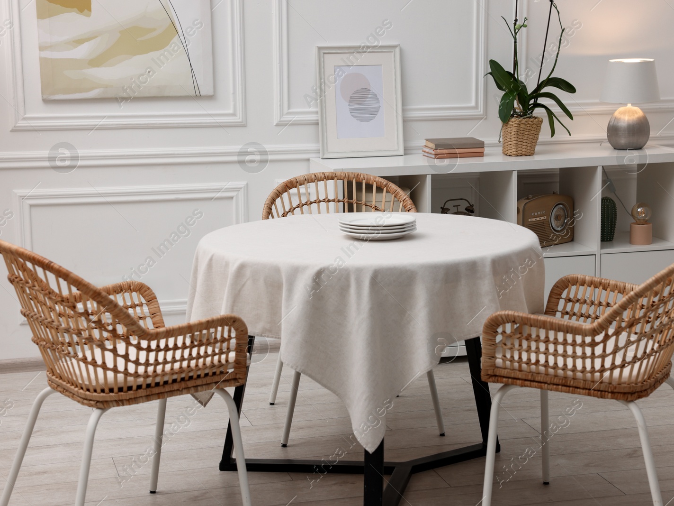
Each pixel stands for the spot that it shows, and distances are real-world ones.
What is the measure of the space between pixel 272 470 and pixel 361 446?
33 centimetres

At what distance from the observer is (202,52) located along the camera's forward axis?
327 centimetres

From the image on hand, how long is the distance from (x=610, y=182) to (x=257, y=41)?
1.90 meters

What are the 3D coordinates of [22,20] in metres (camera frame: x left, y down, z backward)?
(1.34, -1.00, -3.11)

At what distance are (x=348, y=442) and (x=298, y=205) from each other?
872mm

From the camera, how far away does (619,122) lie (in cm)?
345

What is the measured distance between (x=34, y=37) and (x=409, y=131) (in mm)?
1739

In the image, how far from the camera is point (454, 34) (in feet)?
11.4

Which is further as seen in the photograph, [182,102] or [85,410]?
[182,102]

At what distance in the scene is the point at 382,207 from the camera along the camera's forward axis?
2.74 m

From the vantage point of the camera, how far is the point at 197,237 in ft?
11.2

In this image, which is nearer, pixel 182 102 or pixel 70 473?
pixel 70 473

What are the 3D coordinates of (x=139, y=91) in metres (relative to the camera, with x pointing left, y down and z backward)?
(0.88, -0.72, -3.24)

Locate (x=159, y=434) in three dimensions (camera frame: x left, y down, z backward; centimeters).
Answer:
(50, 51, -203)

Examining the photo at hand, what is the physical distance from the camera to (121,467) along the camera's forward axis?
2.31 m

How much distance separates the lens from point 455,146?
10.7 ft

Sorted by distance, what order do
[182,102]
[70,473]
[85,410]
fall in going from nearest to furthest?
[70,473]
[85,410]
[182,102]

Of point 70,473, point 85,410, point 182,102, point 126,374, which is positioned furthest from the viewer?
point 182,102

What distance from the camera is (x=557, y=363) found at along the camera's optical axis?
1.69 m

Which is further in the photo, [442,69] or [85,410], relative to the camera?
[442,69]

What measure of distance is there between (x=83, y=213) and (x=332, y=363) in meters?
1.96

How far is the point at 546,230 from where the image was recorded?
3.38m

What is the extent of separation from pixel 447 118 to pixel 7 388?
2.34 metres
